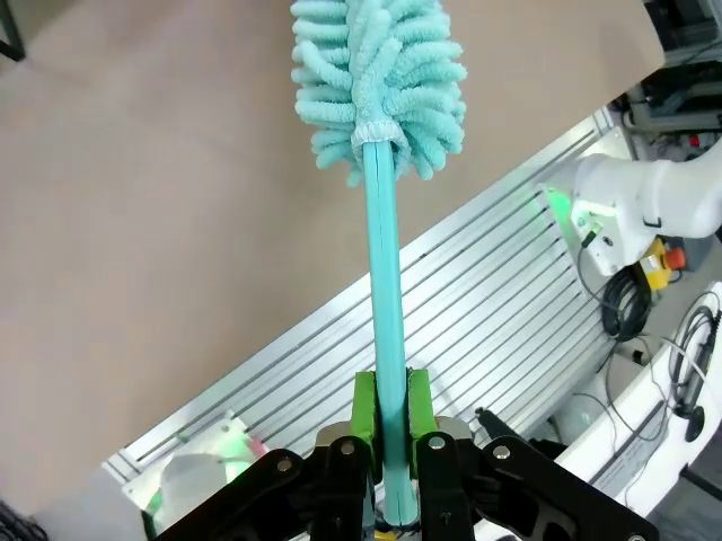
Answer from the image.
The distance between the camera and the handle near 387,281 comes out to 5 in.
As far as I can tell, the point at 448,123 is 5 in from the camera.
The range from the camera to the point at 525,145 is 17 in.
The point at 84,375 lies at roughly 13 in from the camera.
